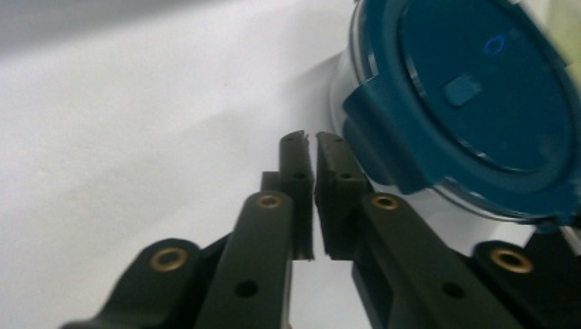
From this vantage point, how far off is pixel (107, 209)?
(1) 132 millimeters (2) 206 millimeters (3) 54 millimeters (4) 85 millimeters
(1) 132 millimeters
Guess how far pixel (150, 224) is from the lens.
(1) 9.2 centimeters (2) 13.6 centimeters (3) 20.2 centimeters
(2) 13.6 centimeters
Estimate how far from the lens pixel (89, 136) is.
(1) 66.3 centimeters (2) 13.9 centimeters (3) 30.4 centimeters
(2) 13.9 centimeters
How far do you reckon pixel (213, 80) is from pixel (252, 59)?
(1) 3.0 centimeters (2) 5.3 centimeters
(1) 3.0 centimeters
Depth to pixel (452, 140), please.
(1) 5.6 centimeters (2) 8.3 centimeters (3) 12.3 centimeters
(3) 12.3 centimeters
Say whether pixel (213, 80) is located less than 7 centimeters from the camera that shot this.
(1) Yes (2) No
(2) No
